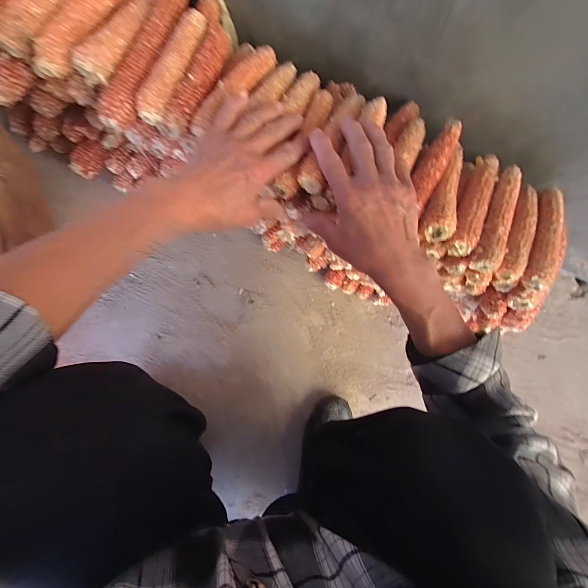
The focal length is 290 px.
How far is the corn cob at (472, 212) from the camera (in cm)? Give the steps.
Edge pixels: (489, 155), (458, 258)
Actual size: about 12.1 cm
Size in pixels = sqrt((489 - 458)^2 + (258 - 155)^2) = 108 px
Distance = focal length * actual size / size in pixels = 290 * 12.1 / 108 = 32.5 cm
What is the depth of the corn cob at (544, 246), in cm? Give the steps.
Edge pixels: (558, 189), (537, 291)
Actual size: about 12.1 cm
Size in pixels = sqrt((558 - 537)^2 + (291 - 189)^2) = 104 px
Distance = focal length * actual size / size in pixels = 290 * 12.1 / 104 = 33.7 cm
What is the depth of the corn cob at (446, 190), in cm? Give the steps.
Edge pixels: (458, 143), (444, 242)
Actual size: about 11.1 cm
Size in pixels = sqrt((458 - 444)^2 + (242 - 143)^2) = 100 px
Distance = focal length * actual size / size in pixels = 290 * 11.1 / 100 = 32.2 cm
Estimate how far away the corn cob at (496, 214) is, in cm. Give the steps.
Edge pixels: (517, 166), (480, 272)
Actual size: about 12.7 cm
Size in pixels = sqrt((517 - 480)^2 + (272 - 166)^2) = 112 px
Distance = focal length * actual size / size in pixels = 290 * 12.7 / 112 = 32.9 cm
